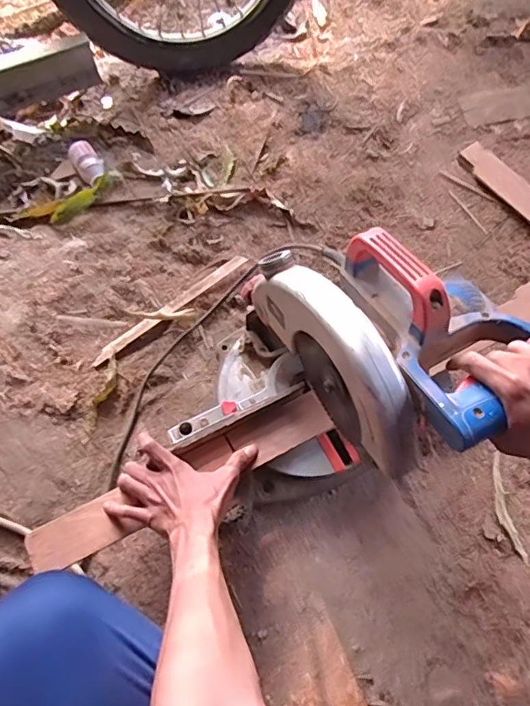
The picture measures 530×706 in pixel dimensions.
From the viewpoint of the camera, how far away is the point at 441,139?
917 millimetres

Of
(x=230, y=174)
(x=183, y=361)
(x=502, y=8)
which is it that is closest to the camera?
(x=183, y=361)

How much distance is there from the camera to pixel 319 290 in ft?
1.722

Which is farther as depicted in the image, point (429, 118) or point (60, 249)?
point (429, 118)

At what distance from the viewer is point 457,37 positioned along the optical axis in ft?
3.275

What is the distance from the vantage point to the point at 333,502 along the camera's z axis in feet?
2.291

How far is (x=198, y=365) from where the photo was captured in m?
0.764

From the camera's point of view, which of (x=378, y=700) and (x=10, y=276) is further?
(x=10, y=276)

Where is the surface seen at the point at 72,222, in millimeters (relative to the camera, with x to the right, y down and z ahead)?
(-292, -199, 826)

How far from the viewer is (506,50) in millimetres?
982

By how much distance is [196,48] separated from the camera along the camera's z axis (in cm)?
94.7

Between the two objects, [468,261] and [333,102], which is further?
[333,102]

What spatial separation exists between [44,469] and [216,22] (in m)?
0.855

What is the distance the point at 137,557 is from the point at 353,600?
0.267 metres

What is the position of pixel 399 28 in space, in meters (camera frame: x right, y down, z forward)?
(0.252, -0.608, 1.017)

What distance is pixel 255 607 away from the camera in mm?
649

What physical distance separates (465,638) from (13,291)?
74.7 centimetres

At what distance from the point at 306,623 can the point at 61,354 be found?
1.537 ft

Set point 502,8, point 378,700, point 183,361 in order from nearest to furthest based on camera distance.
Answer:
point 378,700
point 183,361
point 502,8

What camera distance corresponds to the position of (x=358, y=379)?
48.4cm

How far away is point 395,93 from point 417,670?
88.2 cm

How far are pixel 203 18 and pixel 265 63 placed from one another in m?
0.183

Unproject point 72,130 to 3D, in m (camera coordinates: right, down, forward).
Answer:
(-0.323, -0.375, 0.913)
